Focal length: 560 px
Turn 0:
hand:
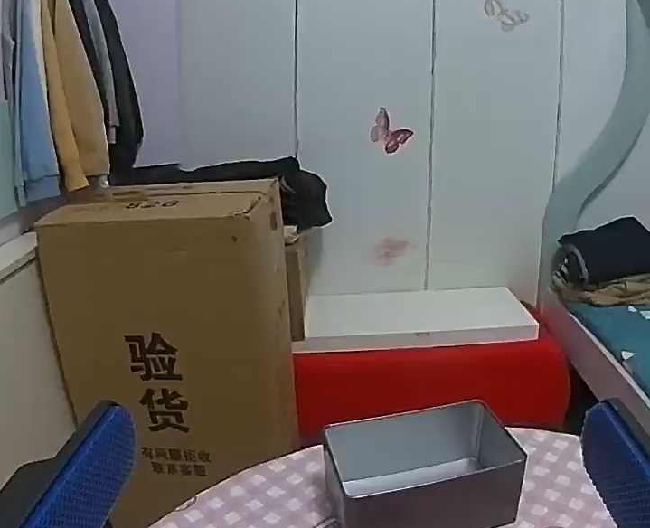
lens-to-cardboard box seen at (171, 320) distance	1.01 metres.
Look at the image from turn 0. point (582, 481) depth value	0.44 metres.
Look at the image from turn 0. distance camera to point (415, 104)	1.59 metres.
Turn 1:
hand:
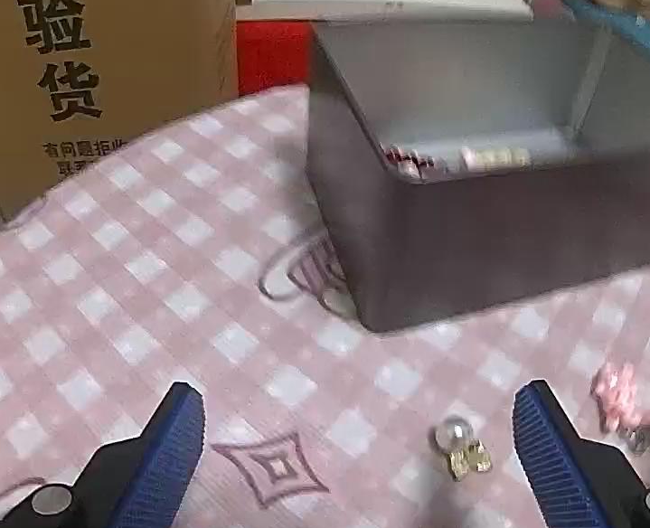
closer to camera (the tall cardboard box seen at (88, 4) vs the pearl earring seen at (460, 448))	The pearl earring.
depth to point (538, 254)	0.18 metres.
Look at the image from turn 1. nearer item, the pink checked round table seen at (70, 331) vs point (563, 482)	Point (563, 482).
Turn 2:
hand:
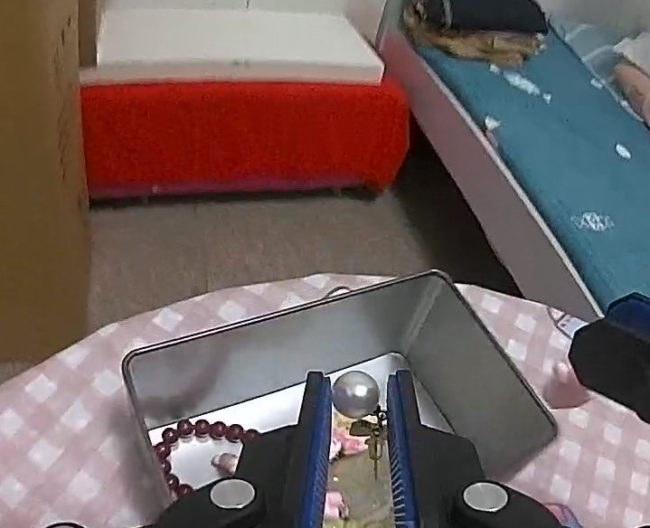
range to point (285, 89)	1.16 metres.
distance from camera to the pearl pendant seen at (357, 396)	0.13 metres.
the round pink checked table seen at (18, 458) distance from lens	0.21 metres.
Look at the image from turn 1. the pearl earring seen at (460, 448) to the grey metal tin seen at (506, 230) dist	0.07 metres.
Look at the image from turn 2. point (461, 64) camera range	1.25 metres.
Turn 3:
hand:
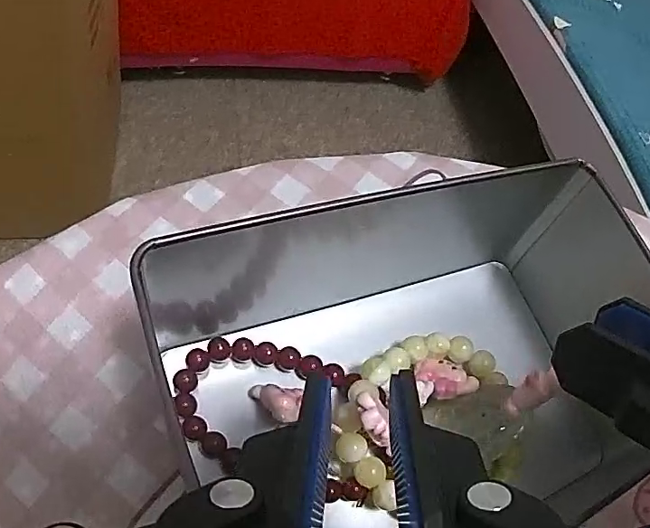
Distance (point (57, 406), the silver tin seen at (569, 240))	0.18 metres.
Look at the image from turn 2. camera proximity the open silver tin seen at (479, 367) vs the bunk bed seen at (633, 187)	The open silver tin.
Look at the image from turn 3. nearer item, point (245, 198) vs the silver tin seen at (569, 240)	The silver tin seen at (569, 240).
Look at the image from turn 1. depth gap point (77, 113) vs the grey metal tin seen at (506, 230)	0.65 metres.
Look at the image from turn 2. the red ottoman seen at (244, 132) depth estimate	1.21 metres.
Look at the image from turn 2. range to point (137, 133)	1.12 metres.
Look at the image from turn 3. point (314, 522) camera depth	0.08 metres.
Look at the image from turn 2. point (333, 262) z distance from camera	1.34 metres.
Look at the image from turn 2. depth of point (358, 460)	0.24 metres.
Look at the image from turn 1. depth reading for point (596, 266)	0.19 metres.
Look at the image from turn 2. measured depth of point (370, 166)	1.39 metres.
